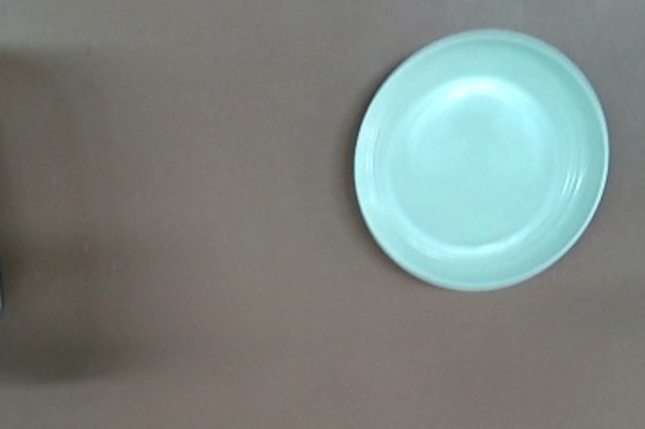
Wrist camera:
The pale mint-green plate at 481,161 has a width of 20 centimetres.
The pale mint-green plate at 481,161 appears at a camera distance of 55 centimetres.
